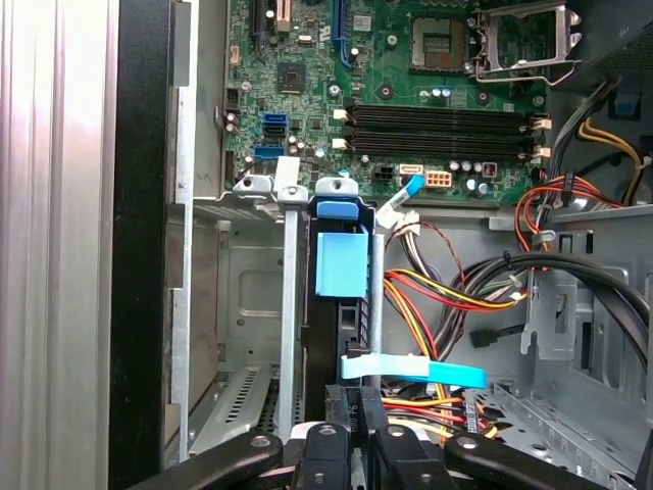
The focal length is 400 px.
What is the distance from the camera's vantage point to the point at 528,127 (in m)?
0.30

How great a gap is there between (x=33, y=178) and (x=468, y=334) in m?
0.37

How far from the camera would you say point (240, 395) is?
0.826 ft

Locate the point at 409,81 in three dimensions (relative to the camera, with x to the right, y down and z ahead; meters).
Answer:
(0.063, -0.129, 0.307)

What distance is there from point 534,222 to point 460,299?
0.10 m

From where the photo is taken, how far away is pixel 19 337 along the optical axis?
318 mm

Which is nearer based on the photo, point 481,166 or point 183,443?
point 183,443

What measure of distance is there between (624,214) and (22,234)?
0.42 m

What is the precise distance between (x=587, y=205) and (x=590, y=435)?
0.492ft

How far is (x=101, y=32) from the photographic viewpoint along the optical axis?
317 millimetres

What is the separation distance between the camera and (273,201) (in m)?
0.18

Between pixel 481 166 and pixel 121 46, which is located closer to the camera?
pixel 121 46

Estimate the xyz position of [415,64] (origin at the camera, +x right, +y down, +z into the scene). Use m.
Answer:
(0.068, -0.142, 0.307)

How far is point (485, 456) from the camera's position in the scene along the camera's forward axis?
0.10 meters

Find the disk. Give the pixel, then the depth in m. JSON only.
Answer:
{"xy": [341, 265], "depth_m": 0.165}

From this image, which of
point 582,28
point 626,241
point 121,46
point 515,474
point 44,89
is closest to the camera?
point 515,474

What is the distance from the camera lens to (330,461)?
0.10 m

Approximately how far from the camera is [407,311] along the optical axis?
0.866ft
